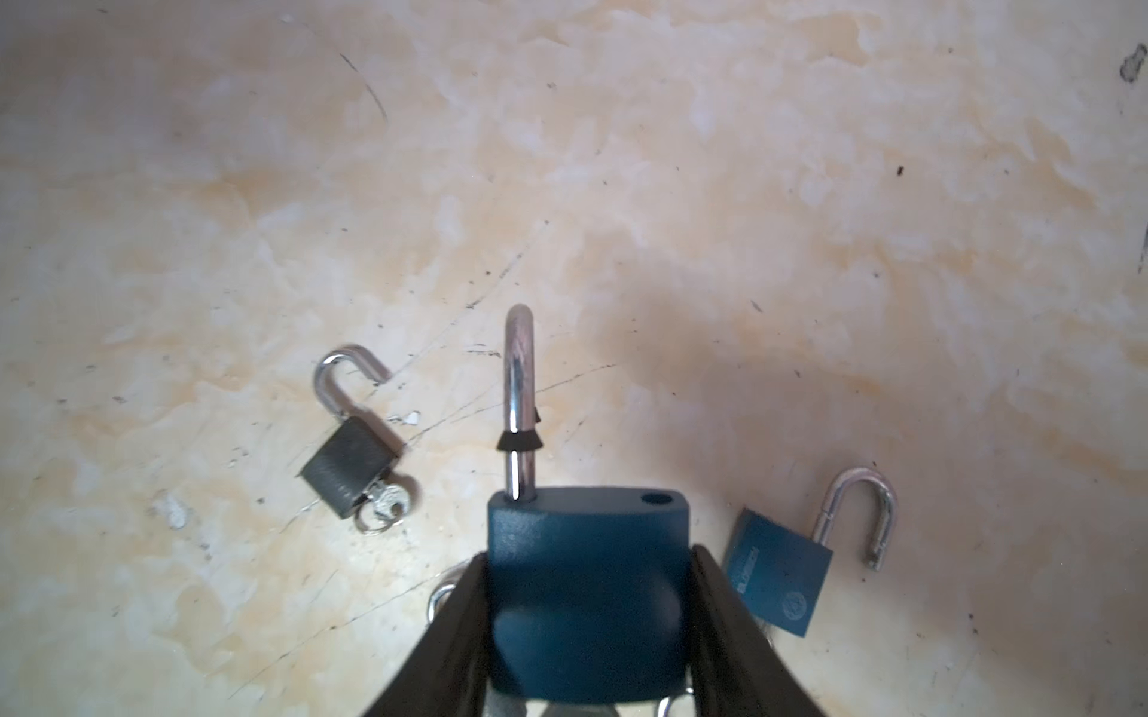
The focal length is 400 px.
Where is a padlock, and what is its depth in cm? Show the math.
Position in the image: (588, 551)
Opposite edges: (488, 503), (687, 505)
Apparent size = √((687 - 488)² + (505 - 503)²) = 199 px
Actual size ≈ 4.2 cm
Depth = focal length × actual size / apparent size = 400 × 4.2 / 199 = 8.4 cm
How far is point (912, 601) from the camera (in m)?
0.170
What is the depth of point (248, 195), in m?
0.209
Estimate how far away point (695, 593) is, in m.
0.080
